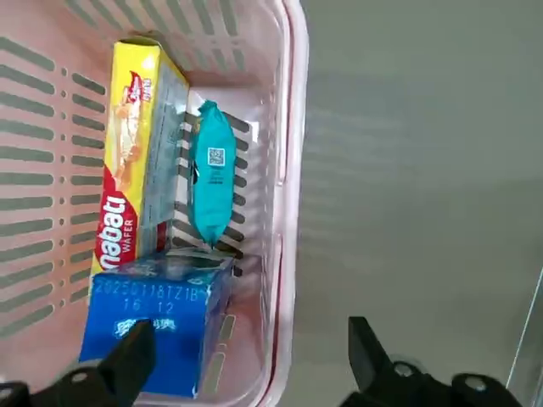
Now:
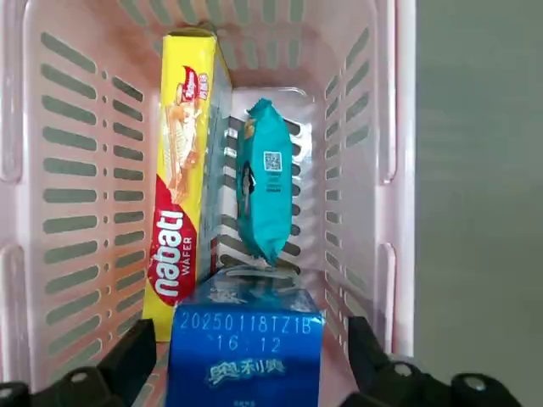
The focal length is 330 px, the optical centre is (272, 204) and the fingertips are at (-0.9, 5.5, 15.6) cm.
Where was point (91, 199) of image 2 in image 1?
[47, 183]
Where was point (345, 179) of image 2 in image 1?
[269, 177]
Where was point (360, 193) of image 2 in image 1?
[271, 191]
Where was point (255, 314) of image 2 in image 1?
[155, 283]
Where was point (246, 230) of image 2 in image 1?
[191, 216]
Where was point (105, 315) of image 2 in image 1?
[59, 283]
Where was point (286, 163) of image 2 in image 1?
[229, 158]
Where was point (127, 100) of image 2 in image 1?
[88, 94]
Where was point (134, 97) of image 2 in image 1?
[96, 91]
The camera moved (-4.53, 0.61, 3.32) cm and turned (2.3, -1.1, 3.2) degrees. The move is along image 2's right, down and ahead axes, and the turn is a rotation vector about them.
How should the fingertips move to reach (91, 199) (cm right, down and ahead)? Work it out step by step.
Same point in image 1: (47, 183)
Lens distortion: small
Without the rotation = (47, 183) rotated by (-2.3, 1.1, -3.2) degrees = (56, 209)
Shift in x = 56 - 91 = -35 px
Pixels from centre = 56 - 272 = -216 px
Depth = (focal length * move right - pixels from centre * move ahead) / shift = (330 * (-4.53) - (-216) * 3.32) / (-35) = (-1494.9 - (-717.12)) / (-35) = -777.78 / (-35) = 22.2 cm
Right of the camera ~ -12.4 cm
Down from the camera ~ -0.4 cm
Offset = (right, down, depth) - fingertips = (-12.4, -0.4, 22.2) - (-0.9, 5.5, 15.6) = (-11.5, -5.9, 6.6) cm
Would the fingertips close on that exact spot? no
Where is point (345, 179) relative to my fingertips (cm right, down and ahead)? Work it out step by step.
Same point in image 1: (269, 177)
Lens distortion: small
Without the rotation = (269, 177) rotated by (-2.3, 1.1, -3.2) degrees = (274, 190)
Shift in x = 274 - 345 = -71 px
Pixels from centre = 274 - 272 = 2 px
Depth = (focal length * move right - pixels from centre * move ahead) / shift = (330 * (-4.53) - 2 * 3.32) / (-71) = (-1494.9 - 6.64) / (-71) = -1501.54 / (-71) = 21.1 cm
Right of the camera = (x - centre x) * depth / focal length = (345 - 272) * 21.1 / 330 = 4.7 cm
Down from the camera = (y - centre y) * depth / focal length = (179 - 204) * 21.1 / 330 = -1.6 cm
Offset = (right, down, depth) - fingertips = (4.7, -1.6, 21.1) - (-0.9, 5.5, 15.6) = (5.6, -7.1, 5.5) cm
Would the fingertips close on that exact spot? no
